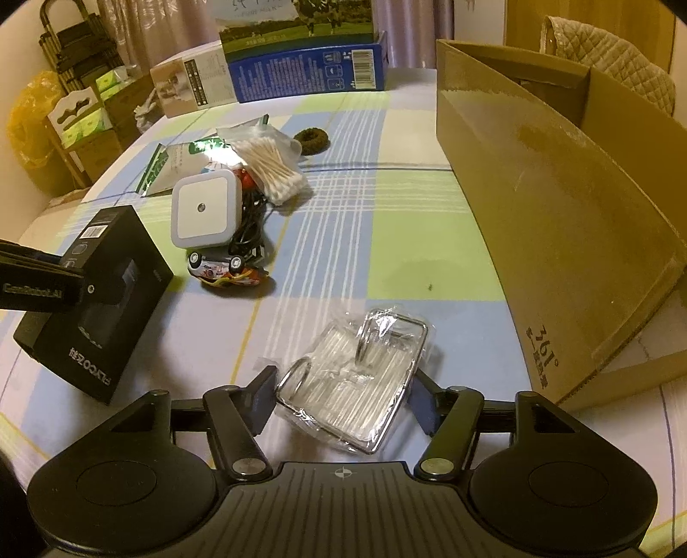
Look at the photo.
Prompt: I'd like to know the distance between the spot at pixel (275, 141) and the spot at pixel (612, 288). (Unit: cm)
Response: 31.4 cm.

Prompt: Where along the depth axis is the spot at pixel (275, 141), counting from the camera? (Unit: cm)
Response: 29.9 cm.

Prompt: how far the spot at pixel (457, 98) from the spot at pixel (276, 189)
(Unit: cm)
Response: 18.5 cm.

